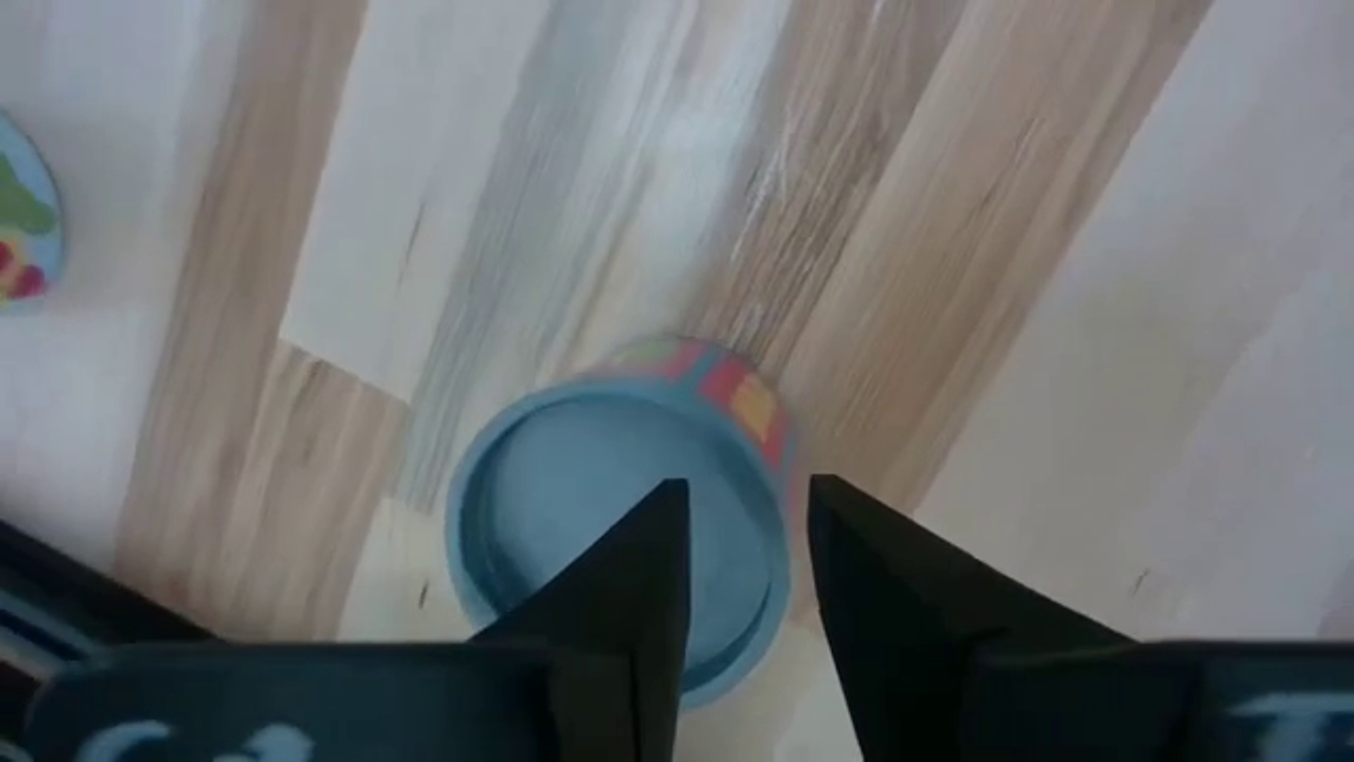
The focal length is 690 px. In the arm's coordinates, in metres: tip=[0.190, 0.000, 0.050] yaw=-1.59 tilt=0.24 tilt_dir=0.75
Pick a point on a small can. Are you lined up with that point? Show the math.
Small can: pixel (669, 413)
Going straight down, the gripper lands at: (750, 492)
Offset right in the picture ~ -0.014 m
Offset up in the picture ~ 0.014 m
Picture right, in the arm's axes = (cos(yaw), sin(yaw)) = (cos(-1.59), sin(-1.59)) = (-0.019, -1.000)
Picture up, in the arm's axes = (-sin(yaw), cos(yaw)) = (1.000, -0.019)
Move = offset right * picture right + offset up * picture up = -0.014 * (-0.019, -1.000) + 0.014 * (1.000, -0.019) = (0.014, 0.014) m
Goal = tip + move = (0.190, 0.000) + (0.014, 0.014) = (0.204, 0.014) m
Distance to move = sqrt(0.014**2 + 0.014**2) = 0.01980 m
Lined up (within 0.02 m)? 0.01980 < 0.02, so yes
